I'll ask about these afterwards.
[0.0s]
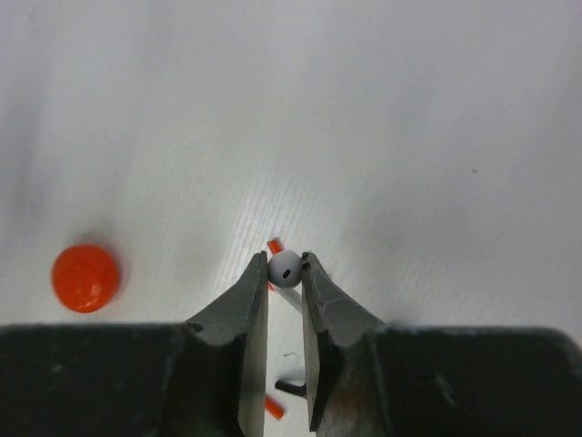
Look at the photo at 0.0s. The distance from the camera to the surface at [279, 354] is 0.231 m.
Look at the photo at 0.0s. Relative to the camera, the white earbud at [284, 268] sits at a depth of 0.135 m.
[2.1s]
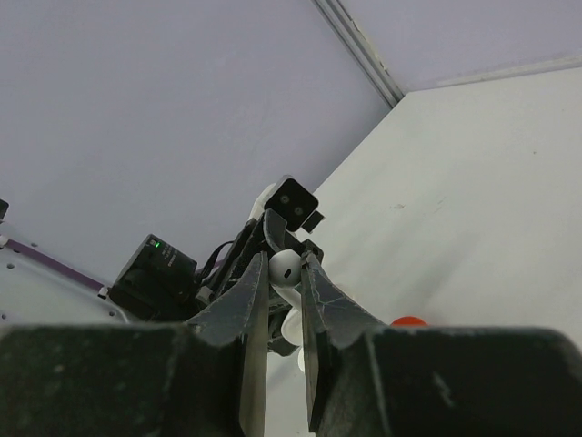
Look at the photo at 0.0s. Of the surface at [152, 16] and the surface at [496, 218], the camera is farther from the surface at [152, 16].
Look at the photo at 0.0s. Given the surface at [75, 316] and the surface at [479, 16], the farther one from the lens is the surface at [75, 316].
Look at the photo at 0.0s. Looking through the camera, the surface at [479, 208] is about 0.197 m away.
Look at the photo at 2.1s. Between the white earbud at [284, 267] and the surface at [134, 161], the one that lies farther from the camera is the surface at [134, 161].
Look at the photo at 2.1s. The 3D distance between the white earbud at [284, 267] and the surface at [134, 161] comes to 0.637 m.
